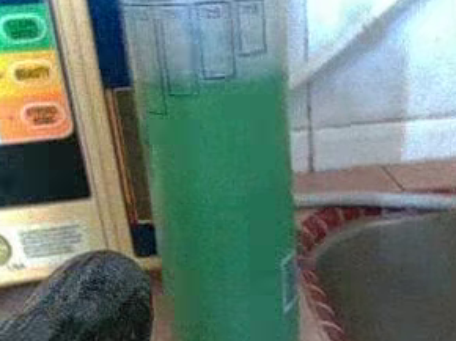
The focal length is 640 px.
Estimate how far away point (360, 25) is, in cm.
46.3
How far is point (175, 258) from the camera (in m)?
0.253
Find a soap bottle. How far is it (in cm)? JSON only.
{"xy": [219, 228], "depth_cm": 23.8}
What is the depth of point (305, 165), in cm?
50.7
